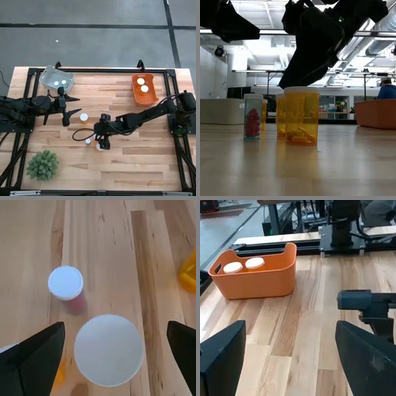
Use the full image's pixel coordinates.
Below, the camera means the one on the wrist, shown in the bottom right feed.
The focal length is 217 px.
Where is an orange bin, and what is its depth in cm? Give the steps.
Location: (258, 274)
Edge pixels: (211, 278), (295, 268)
Size in the image = sqrt((295 - 211)**2 + (278 - 268)**2) = 85 px
Physical size ~ 18.7 cm
Distance = focal length * physical size / size in the image = 217 * 18.7 / 85 = 47.7 cm
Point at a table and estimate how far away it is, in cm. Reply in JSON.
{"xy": [311, 325], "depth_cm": 41.0}
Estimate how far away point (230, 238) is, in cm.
334.8
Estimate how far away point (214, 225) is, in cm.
404.8
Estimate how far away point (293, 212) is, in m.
2.334
